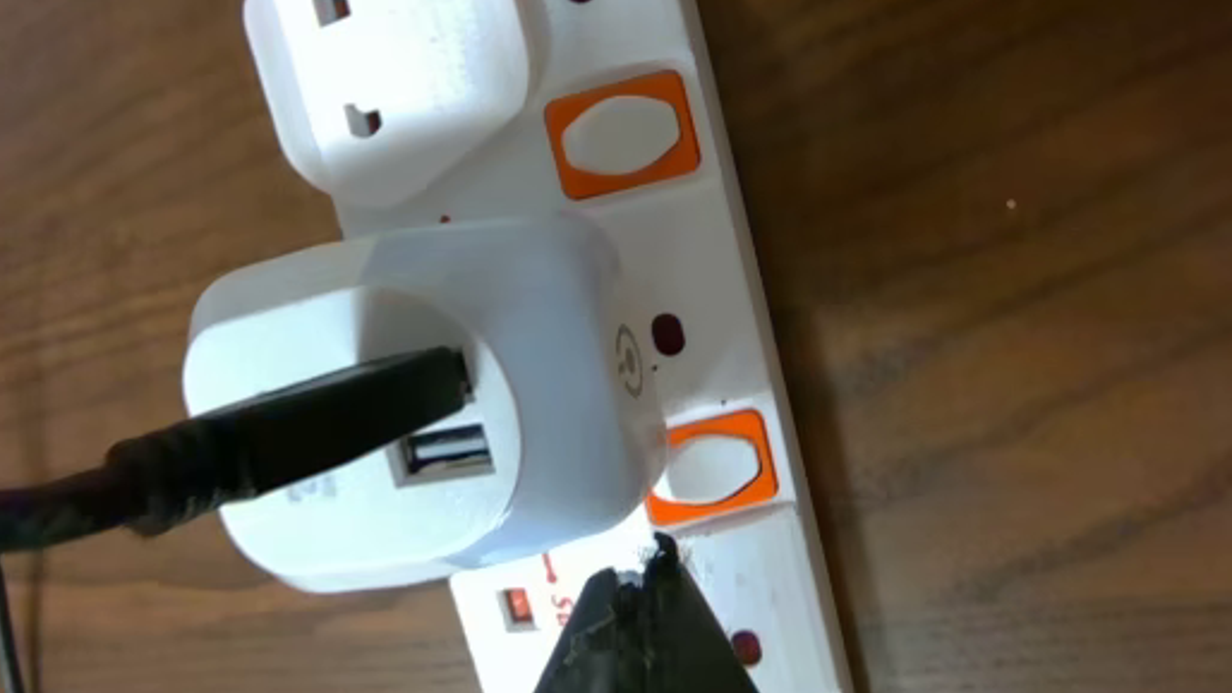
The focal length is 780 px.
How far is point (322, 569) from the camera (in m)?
0.108
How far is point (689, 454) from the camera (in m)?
0.126
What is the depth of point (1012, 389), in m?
0.131
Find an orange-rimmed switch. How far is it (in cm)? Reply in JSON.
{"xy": [621, 125], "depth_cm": 11.8}
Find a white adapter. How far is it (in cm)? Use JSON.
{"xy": [530, 471], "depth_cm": 9.5}
